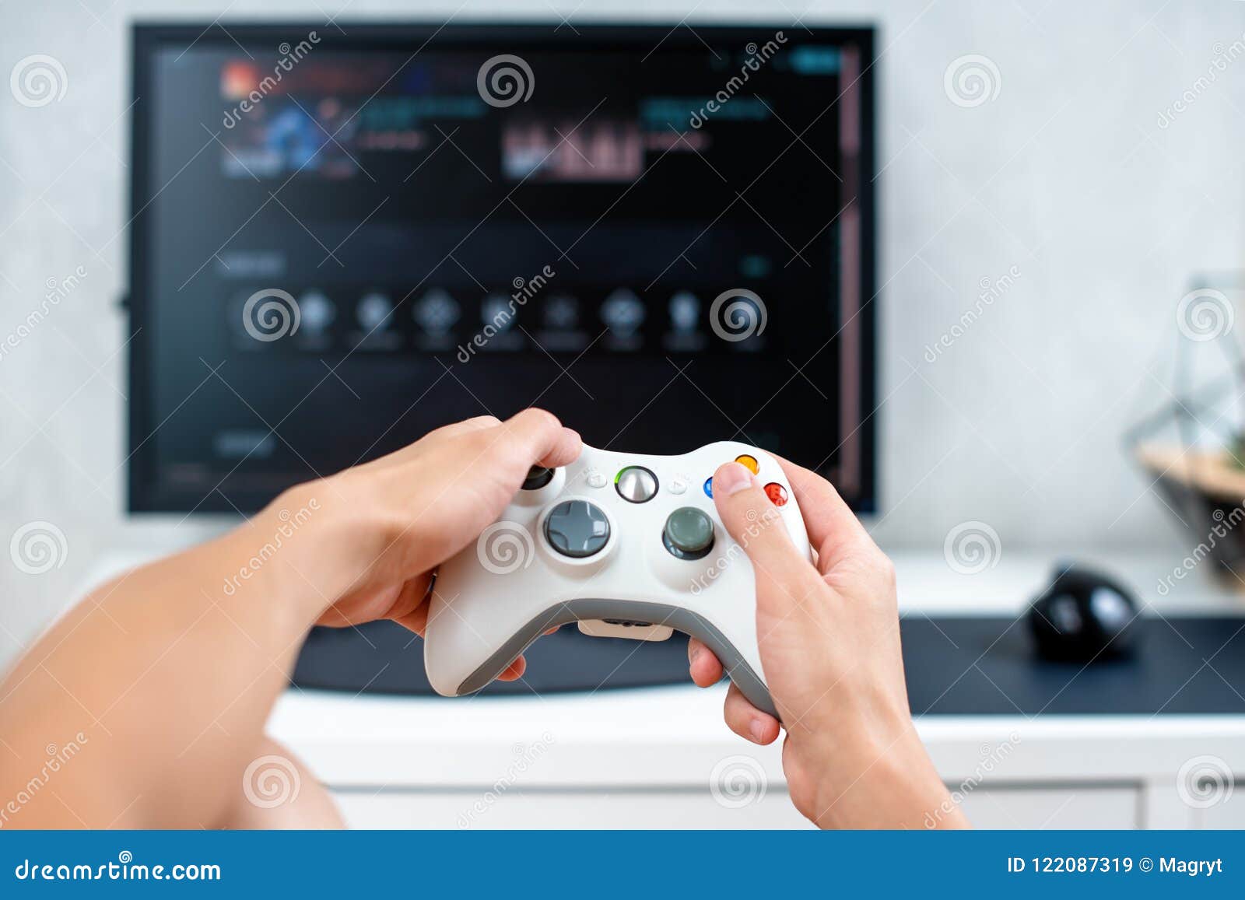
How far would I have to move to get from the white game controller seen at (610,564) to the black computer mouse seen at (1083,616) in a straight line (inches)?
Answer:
Straight-line distance, the white game controller seen at (610,564) to the black computer mouse seen at (1083,616): 15.5 in.
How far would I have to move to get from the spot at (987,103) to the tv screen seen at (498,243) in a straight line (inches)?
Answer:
Straight-line distance, the spot at (987,103) to the tv screen seen at (498,243): 17.4 in.
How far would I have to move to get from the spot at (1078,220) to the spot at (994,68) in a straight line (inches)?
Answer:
Straight-line distance, the spot at (1078,220) to the spot at (994,68): 5.8 in.
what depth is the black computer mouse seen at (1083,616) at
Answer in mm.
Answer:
The distance from the camera to the black computer mouse seen at (1083,616) is 761 mm.
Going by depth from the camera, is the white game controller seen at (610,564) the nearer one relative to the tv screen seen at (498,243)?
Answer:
yep
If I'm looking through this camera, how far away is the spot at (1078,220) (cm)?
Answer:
Measured from the camera, the spot at (1078,220) is 104.3 cm away.
